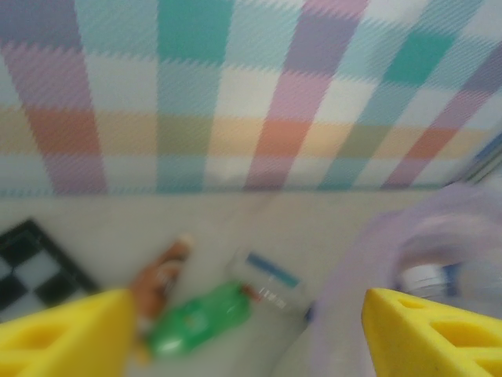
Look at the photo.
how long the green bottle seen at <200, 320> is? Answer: 6.6 in
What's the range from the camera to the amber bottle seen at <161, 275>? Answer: 16.7 in
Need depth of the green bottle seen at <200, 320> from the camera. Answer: 15.5 in
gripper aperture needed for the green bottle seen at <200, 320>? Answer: 2.1 in
